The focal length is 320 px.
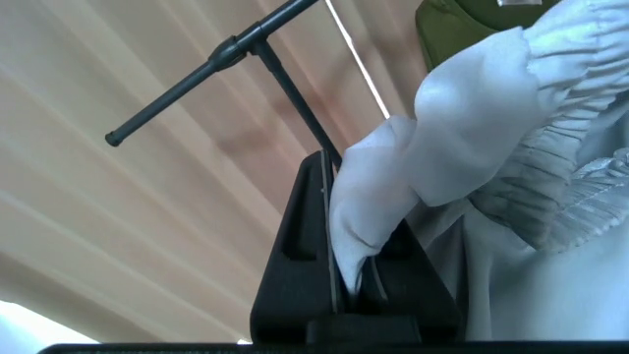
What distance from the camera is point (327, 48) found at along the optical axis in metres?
0.691

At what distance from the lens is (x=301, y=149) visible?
2.793 ft

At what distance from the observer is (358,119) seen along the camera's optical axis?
0.812m

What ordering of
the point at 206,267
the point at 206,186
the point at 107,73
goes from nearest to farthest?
the point at 107,73 → the point at 206,186 → the point at 206,267

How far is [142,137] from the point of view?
2.539 feet

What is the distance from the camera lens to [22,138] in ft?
2.439

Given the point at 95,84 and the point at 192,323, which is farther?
the point at 192,323

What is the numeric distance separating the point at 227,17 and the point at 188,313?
3.740ft

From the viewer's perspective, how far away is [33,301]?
110.1cm

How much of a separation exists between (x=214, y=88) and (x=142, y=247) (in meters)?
0.604

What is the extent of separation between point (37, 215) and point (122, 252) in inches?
9.60

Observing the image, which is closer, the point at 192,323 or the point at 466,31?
the point at 466,31

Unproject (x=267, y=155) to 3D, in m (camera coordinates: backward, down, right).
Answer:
(-0.856, -0.056, -0.114)

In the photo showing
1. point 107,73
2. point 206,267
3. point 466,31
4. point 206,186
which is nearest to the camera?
point 466,31

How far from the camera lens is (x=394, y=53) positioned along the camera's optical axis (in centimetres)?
70.8

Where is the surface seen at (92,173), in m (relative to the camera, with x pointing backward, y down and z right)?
(-0.821, -0.008, -0.561)

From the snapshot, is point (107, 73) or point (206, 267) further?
point (206, 267)

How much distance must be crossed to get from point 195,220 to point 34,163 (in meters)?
0.412

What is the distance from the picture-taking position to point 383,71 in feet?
2.395

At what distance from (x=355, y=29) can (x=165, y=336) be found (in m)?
1.428

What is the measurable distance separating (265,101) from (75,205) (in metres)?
0.613

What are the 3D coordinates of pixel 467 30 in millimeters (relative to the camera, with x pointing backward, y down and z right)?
(-533, -245, 263)

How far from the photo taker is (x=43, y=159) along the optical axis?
2.571 ft
